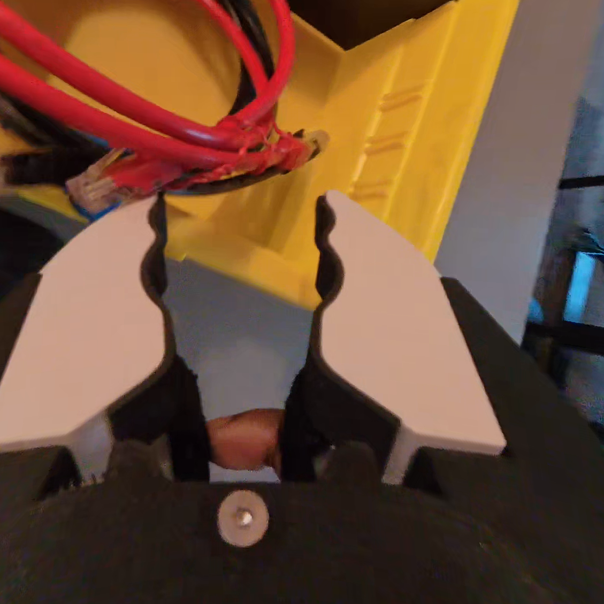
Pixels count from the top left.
Question: Hey, which is nearer the camera, the point at (576, 317) or the point at (452, 441)?
Answer: The point at (452, 441).

Question: From where this photo was taken, how far away is the red plug at (96, 186)?
Answer: 11 centimetres.

Question: Distance from camera: which is greater, the point at (14, 423) or the point at (91, 279)?
Answer: The point at (91, 279).

Question: Find how much deeper the point at (369, 166) is than the point at (24, 343) in this image.
Answer: 12 centimetres.

Question: From the camera, how far is the point at (445, 68)?
Answer: 17 centimetres.

Question: How far is the point at (14, 423) away from the red plug at (96, 186)?
Answer: 7 centimetres.

